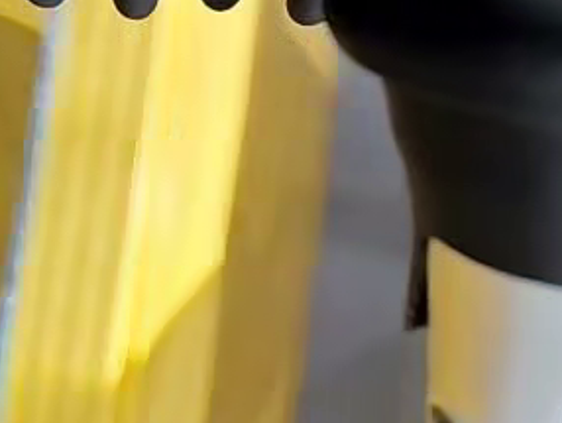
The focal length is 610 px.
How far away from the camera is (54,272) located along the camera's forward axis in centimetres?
18.7

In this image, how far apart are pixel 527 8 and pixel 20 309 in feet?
0.58

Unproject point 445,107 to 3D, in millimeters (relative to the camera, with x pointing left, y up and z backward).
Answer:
(-16, 11, -66)

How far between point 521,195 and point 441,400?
0.04 m

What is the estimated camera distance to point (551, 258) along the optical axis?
0.238 feet

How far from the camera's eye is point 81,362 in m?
0.18

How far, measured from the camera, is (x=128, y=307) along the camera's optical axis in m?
0.19

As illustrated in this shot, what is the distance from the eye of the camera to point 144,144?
181 millimetres

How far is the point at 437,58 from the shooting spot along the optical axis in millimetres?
63

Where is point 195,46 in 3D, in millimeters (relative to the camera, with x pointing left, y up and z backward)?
(31, 60, -218)

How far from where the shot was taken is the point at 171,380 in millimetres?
242

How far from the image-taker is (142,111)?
17.9cm

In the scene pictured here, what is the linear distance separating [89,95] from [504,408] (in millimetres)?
141

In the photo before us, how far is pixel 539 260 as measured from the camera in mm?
73

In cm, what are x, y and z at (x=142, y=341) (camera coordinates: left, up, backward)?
(4.6, -4.3, -20.3)

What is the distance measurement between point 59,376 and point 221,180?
0.12 meters
